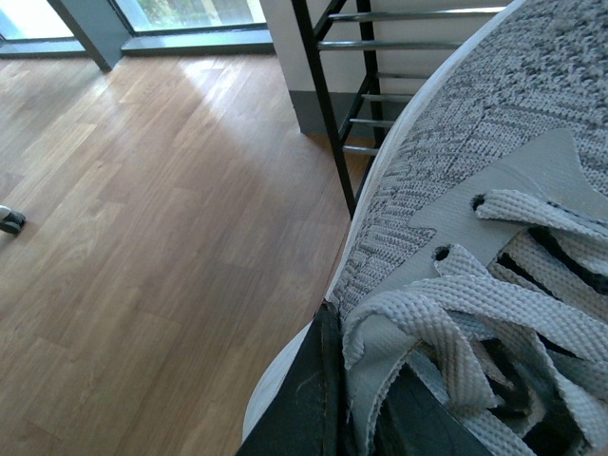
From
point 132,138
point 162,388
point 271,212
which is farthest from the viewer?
point 132,138

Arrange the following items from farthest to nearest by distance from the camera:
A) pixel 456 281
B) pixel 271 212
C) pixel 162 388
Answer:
pixel 271 212 > pixel 162 388 > pixel 456 281

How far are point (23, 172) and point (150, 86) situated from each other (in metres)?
0.517

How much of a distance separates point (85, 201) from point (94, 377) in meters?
0.548

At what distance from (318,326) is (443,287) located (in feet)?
0.094

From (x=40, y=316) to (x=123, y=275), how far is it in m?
0.218

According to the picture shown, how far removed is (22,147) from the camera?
1.355 metres

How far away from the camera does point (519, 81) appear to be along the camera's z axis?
0.103 m

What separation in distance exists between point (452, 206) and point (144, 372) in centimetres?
78.0

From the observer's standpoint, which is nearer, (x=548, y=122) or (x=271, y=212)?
(x=548, y=122)

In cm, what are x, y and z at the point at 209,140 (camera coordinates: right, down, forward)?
(-27.3, -26.6, 109.7)

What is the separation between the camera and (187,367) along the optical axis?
713 mm

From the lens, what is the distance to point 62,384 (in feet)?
2.500

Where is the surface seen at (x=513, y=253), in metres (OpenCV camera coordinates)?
(0.043, 0.004, 0.077)

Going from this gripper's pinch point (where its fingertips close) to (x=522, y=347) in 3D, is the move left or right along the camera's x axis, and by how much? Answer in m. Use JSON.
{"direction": "right", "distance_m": 0.033}

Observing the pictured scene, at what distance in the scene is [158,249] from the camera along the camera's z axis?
904 mm

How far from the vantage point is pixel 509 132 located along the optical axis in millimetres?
89

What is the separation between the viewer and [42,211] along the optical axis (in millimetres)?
1118

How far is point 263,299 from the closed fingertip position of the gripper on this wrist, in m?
0.662

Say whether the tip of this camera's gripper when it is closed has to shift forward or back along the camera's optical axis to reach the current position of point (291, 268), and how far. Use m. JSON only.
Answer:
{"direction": "forward", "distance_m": 0.673}

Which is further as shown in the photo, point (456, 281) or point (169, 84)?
point (169, 84)

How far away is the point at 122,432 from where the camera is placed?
0.679 metres

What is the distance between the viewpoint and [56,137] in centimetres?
133.6

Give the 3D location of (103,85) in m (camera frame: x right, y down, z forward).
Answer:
(-0.782, -0.569, 1.465)

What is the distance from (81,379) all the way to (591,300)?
89.7 cm

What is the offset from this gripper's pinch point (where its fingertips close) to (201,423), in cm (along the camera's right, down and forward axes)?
(-18.6, 31.0, 55.1)

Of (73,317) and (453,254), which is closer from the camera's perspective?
(453,254)
